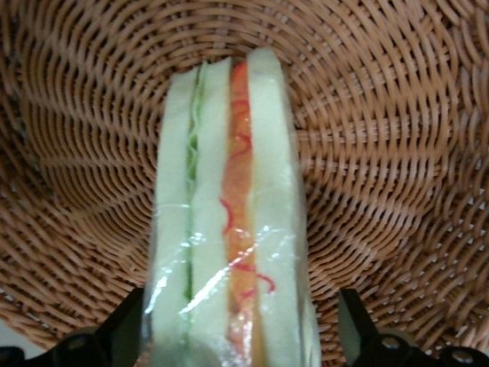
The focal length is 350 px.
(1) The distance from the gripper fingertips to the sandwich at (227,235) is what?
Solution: Approximately 6.2 cm
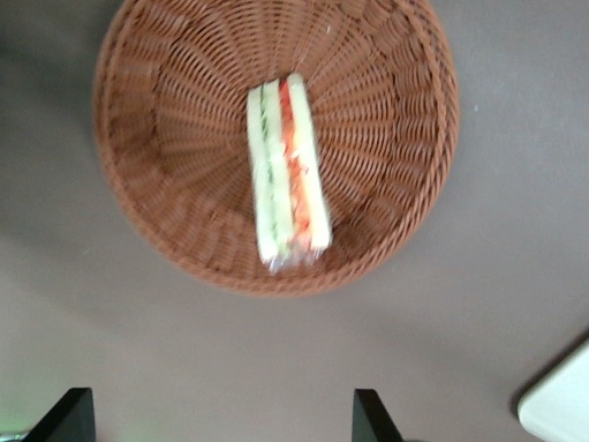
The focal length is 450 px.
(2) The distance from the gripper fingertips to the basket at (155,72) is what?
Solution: Approximately 31.6 cm
